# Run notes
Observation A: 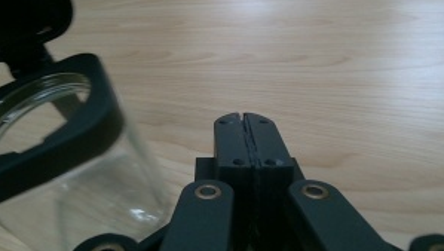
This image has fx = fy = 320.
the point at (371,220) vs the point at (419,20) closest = the point at (371,220)
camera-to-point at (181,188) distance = 19.5cm
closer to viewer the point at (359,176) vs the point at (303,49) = the point at (359,176)
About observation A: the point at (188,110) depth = 24.8cm
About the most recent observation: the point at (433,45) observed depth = 23.9cm
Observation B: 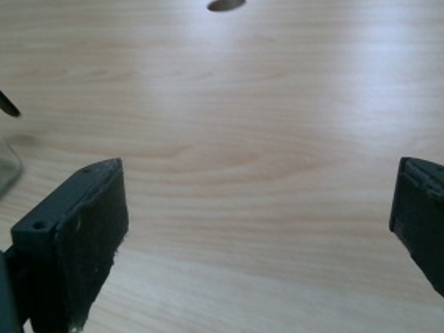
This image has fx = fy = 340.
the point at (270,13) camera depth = 38.0cm
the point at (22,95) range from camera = 34.6cm
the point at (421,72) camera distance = 25.7cm
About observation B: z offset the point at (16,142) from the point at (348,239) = 11.5cm
